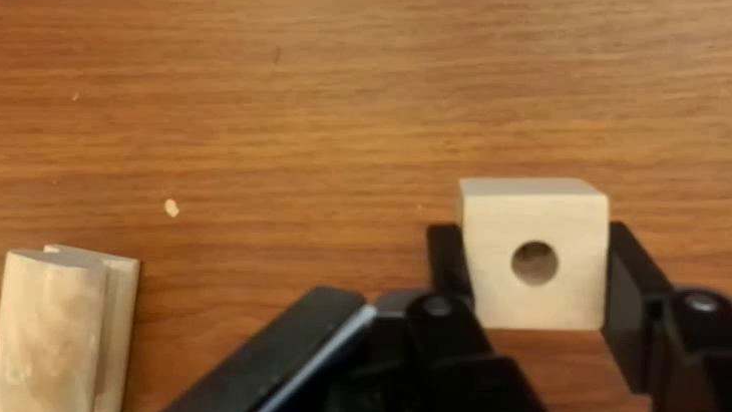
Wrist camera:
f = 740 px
Give me the difference in range between pixel 621,114 and pixel 266,361, the first being farther. In centimetres, please.

10.9 centimeters.

